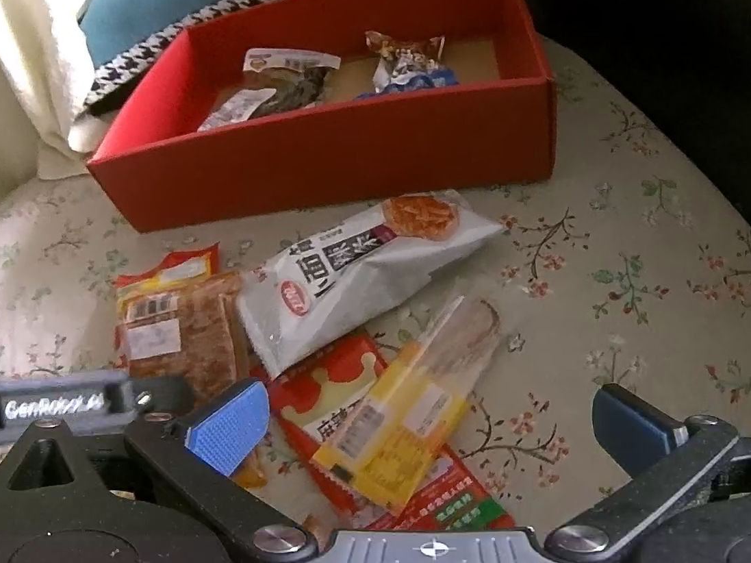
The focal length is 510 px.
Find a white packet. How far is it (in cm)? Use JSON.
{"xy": [360, 273], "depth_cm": 23.8}
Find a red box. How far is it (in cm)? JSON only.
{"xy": [333, 156], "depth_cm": 27.3}
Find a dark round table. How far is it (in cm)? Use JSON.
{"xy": [742, 33], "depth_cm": 18.8}
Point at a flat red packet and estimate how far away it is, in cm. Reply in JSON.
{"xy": [325, 390], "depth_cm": 23.0}
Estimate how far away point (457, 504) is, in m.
0.197
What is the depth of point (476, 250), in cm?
27.3
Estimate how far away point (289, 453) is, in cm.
22.5
